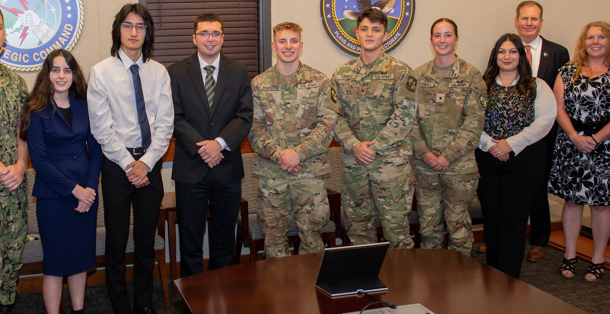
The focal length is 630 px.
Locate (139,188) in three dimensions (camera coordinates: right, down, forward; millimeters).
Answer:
(-923, 172, 3420)

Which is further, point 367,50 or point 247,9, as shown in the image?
point 247,9

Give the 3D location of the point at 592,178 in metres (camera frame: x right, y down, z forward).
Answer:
(1.91, 0.15, 4.48)

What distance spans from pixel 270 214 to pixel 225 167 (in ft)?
1.49

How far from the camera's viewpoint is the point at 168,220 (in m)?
4.08

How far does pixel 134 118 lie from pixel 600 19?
4165 millimetres

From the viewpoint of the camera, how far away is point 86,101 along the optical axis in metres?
3.28

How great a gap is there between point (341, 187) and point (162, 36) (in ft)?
5.56

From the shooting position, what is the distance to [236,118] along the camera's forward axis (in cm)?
360

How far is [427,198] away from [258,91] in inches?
51.1

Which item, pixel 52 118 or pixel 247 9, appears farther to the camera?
pixel 247 9

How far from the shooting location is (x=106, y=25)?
4310 mm

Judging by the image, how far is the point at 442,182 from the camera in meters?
4.14

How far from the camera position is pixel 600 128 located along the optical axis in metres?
4.45

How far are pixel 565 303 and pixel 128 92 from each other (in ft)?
7.58

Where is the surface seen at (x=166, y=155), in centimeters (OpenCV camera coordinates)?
(-99, -2, 438)

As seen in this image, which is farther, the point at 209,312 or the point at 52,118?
the point at 52,118

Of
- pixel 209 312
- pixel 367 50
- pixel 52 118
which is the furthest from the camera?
pixel 367 50

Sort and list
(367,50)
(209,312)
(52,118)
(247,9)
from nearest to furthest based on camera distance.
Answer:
(209,312) → (52,118) → (367,50) → (247,9)

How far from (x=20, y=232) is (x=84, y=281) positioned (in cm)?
46

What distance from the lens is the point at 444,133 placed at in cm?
404

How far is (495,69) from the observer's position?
421 cm

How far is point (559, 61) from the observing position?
493cm
